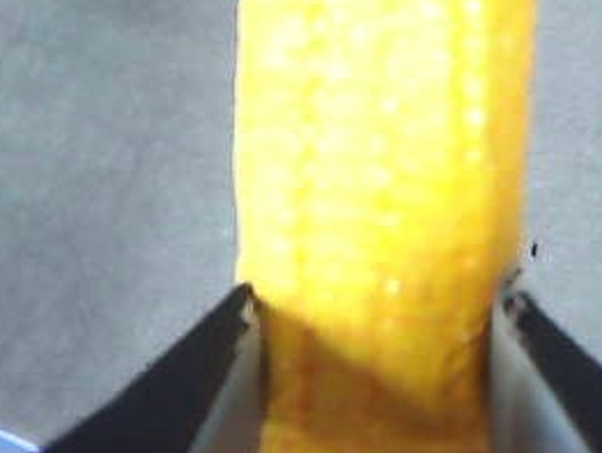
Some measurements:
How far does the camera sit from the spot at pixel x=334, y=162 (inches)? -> 4.7 inches.
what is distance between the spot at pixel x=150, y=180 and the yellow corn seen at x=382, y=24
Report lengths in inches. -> 13.1 inches.
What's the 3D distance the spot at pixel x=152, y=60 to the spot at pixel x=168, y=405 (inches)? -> 14.5 inches.
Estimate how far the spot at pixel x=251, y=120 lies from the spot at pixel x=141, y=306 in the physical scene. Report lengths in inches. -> 12.1 inches.
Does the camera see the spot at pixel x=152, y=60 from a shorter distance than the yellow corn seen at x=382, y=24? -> No.
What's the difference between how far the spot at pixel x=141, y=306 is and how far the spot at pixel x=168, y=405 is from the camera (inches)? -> 12.7 inches.
